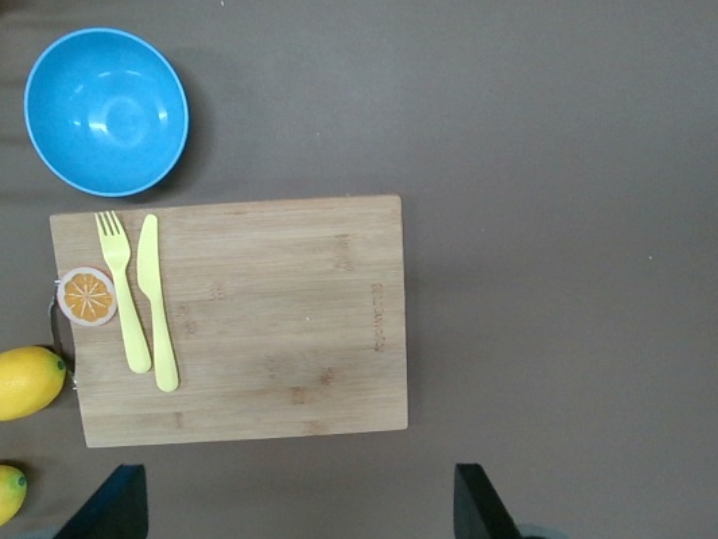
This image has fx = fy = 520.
1. Depth estimate for the bamboo cutting board at (237, 320), please.
(A) 25.6 cm
(B) 50.2 cm
(C) 13.1 cm
B
2. Depth estimate for the point at (359, 450), please.
(A) 28.7 cm
(B) 54.6 cm
(C) 103.7 cm
B
3. Depth estimate for the point at (656, 55), please.
(A) 50.1 cm
(B) 84.2 cm
A
4. Depth estimate for the point at (620, 484), please.
(A) 116.0 cm
(B) 57.6 cm
B
5. Depth estimate for the point at (359, 4), please.
(A) 15.5 cm
(B) 82.5 cm
(C) 47.3 cm
(D) 27.1 cm
C
6. Depth estimate for the point at (496, 96), please.
(A) 24.5 cm
(B) 203.0 cm
(C) 49.6 cm
(D) 100.3 cm
C
7. What depth would a depth sensor at the camera report for the point at (422, 492)?
(A) 227.5 cm
(B) 112.8 cm
(C) 27.8 cm
(D) 56.0 cm
D
8. From the camera, how far is the point at (271, 255)?
(A) 49.3 cm
(B) 30.1 cm
A
